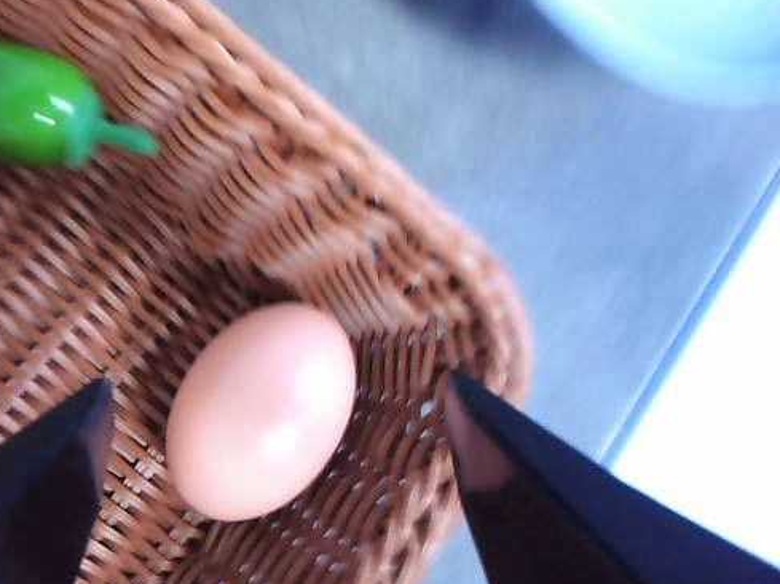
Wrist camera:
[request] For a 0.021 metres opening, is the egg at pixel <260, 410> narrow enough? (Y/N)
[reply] N
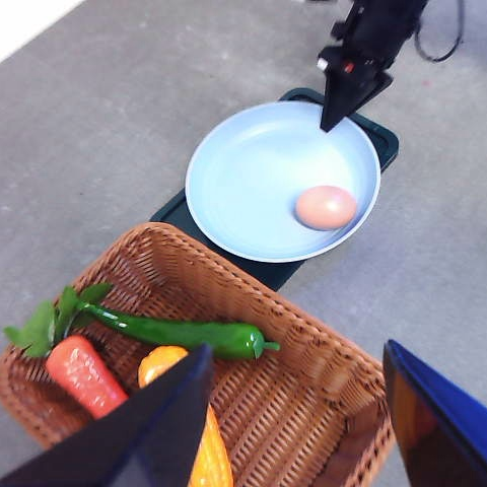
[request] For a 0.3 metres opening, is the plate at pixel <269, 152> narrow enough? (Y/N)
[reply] Y
